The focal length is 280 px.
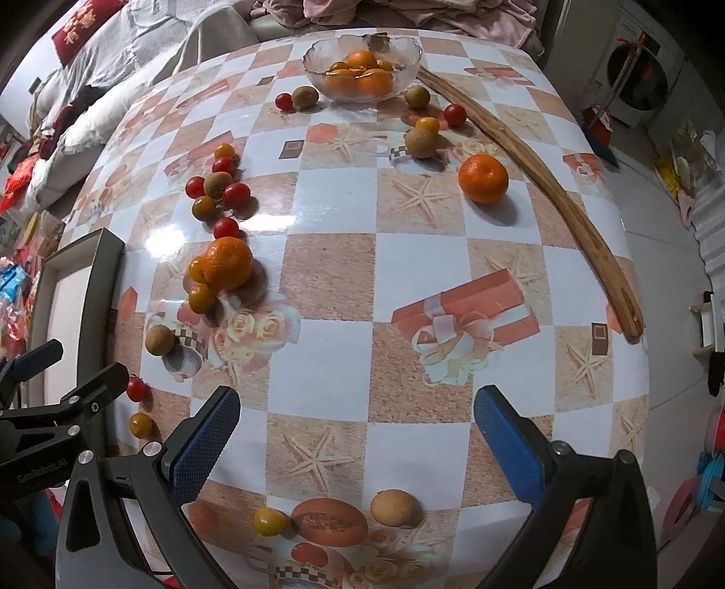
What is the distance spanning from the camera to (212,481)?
6.24 inches

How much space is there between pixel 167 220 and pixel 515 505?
1.255 feet

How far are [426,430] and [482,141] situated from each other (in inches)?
9.80

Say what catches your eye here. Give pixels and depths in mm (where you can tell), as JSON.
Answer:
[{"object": "longan", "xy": [393, 508], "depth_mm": 128}, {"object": "glass bowl", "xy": [363, 68]}, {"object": "lone orange", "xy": [483, 178], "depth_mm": 165}, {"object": "yellow tomato", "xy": [270, 521], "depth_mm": 135}, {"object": "long curved wooden stick", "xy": [544, 181], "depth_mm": 179}]

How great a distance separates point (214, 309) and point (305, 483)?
0.459ft

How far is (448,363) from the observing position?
167 mm

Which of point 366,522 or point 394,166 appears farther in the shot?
point 394,166

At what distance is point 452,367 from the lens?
0.544 ft

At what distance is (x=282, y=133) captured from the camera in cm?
23.0

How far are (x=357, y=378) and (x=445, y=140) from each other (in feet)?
0.71

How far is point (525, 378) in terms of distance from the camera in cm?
15.8

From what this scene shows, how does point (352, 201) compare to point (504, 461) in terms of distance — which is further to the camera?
point (352, 201)

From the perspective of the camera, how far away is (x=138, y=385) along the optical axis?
0.17 meters

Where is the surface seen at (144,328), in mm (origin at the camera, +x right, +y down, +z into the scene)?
(-186, 17, 194)

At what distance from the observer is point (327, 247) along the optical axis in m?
0.19

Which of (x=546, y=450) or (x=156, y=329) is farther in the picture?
(x=156, y=329)

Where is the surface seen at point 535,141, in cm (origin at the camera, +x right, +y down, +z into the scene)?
(18.4, -17.2, 20.3)

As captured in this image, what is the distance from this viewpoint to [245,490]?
0.16 m
